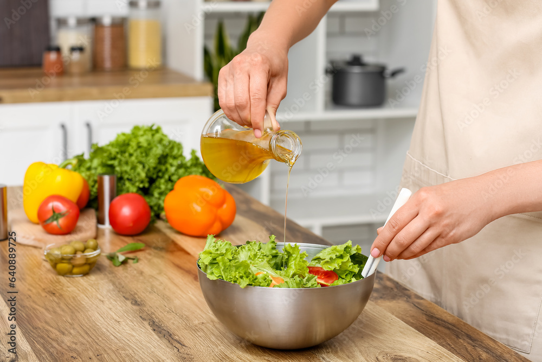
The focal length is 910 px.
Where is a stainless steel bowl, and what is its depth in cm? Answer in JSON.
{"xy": [287, 309], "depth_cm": 117.2}
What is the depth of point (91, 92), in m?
2.406
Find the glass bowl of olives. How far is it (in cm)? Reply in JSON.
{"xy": [73, 257], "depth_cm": 140.6}
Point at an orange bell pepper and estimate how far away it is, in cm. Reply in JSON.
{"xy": [199, 207], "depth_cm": 157.2}
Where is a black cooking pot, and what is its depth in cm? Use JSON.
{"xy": [360, 82], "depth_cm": 271.4}
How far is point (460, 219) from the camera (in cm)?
121.3
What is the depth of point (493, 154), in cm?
142.0
